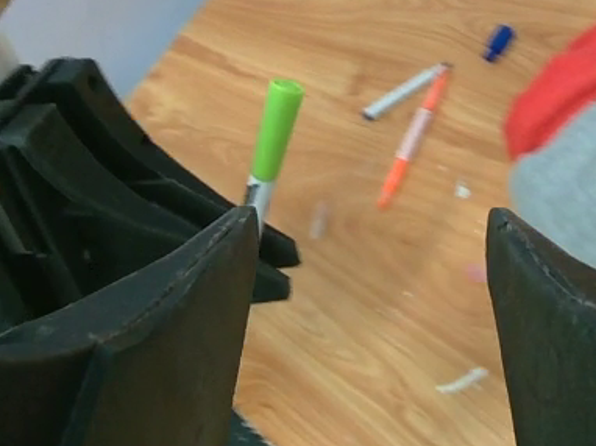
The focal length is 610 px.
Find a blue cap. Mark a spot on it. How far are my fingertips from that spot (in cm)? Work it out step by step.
Where the fingertips would meet: pixel (349, 221), depth ≈ 14.9 cm
Blue cap: pixel (498, 41), depth ≈ 50.3 cm
Forward = object depth − fingertip depth = 50.3 − 14.9 = 35.4 cm
Right of the fingertips ≈ 10.8 cm
Down from the fingertips ≈ -10.2 cm
Total distance = √(forward² + right² + down²) = √(35.4² + 10.8² + (-10.2)²) = 38.4 cm
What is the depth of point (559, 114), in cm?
42.2
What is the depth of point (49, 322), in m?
0.081
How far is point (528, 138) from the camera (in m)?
0.431
